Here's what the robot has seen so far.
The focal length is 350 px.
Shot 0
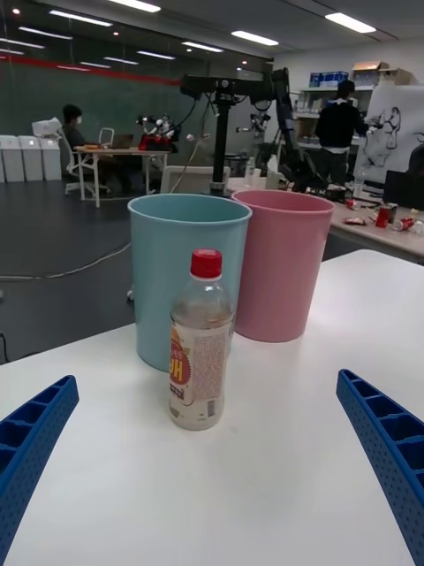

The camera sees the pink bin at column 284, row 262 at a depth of 0.512 m.
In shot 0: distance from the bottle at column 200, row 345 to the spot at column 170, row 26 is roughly 7.374 m
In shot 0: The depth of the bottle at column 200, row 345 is 0.354 m.
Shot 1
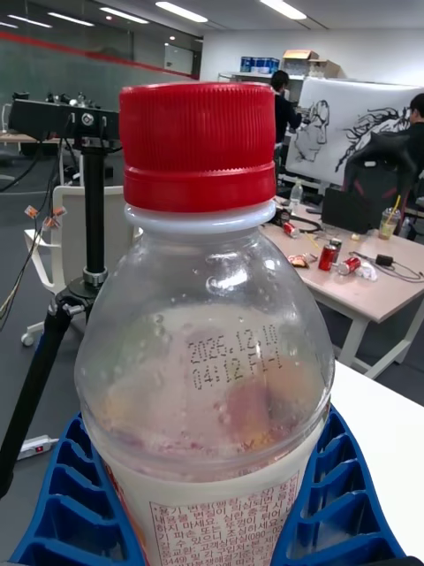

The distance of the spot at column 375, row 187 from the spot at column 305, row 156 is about 3.660 m.
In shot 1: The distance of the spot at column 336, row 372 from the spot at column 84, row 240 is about 1.285 m.
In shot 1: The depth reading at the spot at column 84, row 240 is 1.602 m.
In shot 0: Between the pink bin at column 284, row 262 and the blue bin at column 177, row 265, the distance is 0.179 m.
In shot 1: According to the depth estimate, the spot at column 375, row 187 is 2.724 m from the camera.
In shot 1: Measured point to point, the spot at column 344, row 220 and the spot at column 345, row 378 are 1.536 m apart.
